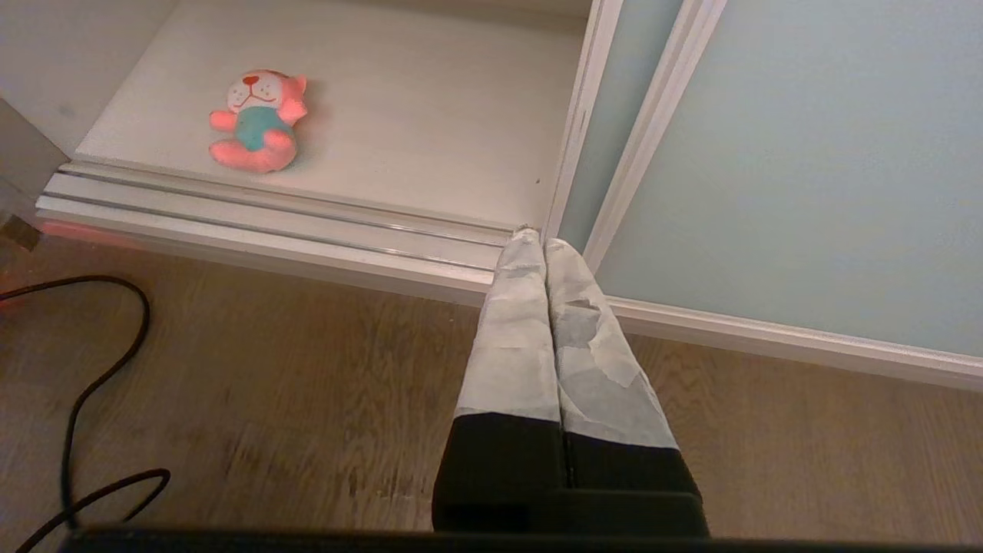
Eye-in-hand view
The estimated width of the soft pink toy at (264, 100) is 5 in.
